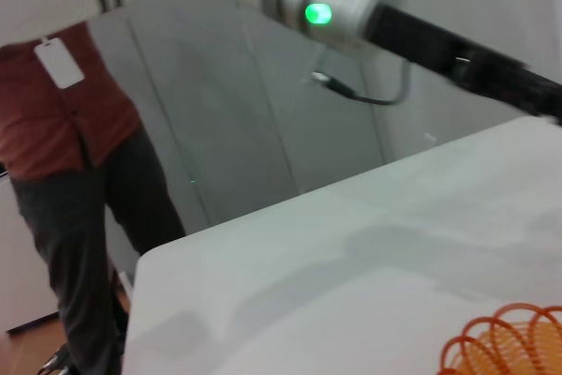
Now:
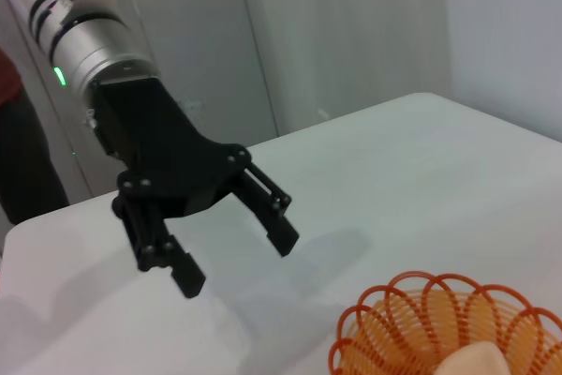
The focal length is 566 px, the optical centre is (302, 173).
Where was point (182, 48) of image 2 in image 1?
[289, 79]
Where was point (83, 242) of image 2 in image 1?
[204, 267]
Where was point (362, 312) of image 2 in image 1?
[466, 343]
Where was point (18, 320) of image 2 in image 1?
[150, 338]
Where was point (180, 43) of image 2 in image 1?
[287, 75]
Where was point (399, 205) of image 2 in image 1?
[506, 234]
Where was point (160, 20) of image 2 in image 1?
[269, 54]
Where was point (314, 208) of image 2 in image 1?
[418, 236]
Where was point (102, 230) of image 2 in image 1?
[220, 256]
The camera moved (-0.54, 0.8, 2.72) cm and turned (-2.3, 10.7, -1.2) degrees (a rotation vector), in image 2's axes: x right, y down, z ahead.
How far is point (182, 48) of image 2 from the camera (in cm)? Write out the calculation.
In image 1: (289, 79)
Lens distortion: small
With the camera's turn undone = (289, 79) rotated by (2.3, -10.7, 1.2) degrees = (183, 52)
Parallax in y = 52 - 48 = 4 px, too small to triangulate
Estimated depth ≈ 202.9 cm
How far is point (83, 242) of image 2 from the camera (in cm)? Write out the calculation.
In image 1: (204, 267)
Lens distortion: small
With the camera's turn undone = (204, 267) rotated by (2.3, -10.7, 1.2) degrees = (89, 245)
Parallax in x = 89 - 83 = 6 px, too small to triangulate
Estimated depth ≈ 62.5 cm
